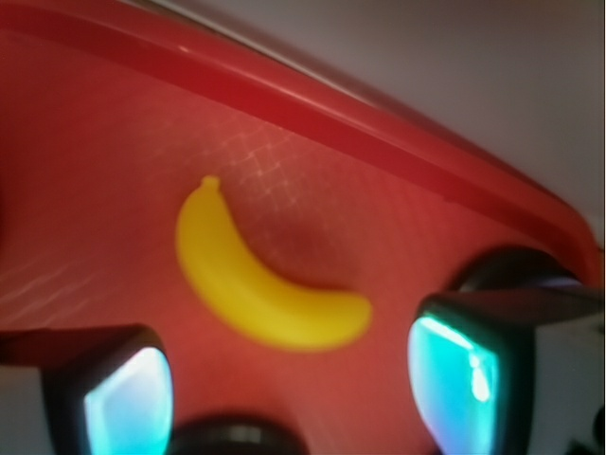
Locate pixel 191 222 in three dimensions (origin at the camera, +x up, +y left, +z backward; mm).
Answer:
(4, 36, -117)

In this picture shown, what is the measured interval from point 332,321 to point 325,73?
0.100m

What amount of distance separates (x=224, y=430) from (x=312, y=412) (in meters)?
0.043

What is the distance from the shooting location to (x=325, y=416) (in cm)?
14.9

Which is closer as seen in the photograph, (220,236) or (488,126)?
(220,236)

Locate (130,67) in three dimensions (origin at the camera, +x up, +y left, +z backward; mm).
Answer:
(64, 61, -116)

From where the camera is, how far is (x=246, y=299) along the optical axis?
0.116 meters

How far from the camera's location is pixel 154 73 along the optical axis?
0.117 meters

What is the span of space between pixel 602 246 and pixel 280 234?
0.198 metres

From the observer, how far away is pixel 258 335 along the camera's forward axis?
12.0cm

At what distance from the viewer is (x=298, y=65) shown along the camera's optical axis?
124 millimetres

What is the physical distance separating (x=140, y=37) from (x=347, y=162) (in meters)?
0.092

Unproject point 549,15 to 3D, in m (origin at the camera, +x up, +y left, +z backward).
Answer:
(0.116, -0.140, -0.144)

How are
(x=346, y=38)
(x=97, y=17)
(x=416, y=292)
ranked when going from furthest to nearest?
(x=416, y=292), (x=346, y=38), (x=97, y=17)

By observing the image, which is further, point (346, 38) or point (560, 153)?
point (560, 153)

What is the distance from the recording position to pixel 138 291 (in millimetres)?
126

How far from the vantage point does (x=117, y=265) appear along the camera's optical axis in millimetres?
123

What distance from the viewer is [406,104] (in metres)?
0.134

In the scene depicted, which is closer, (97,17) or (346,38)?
(97,17)

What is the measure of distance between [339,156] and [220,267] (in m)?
0.068

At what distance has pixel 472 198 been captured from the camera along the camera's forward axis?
0.464 feet

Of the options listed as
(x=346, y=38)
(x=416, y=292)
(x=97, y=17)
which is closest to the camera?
(x=97, y=17)
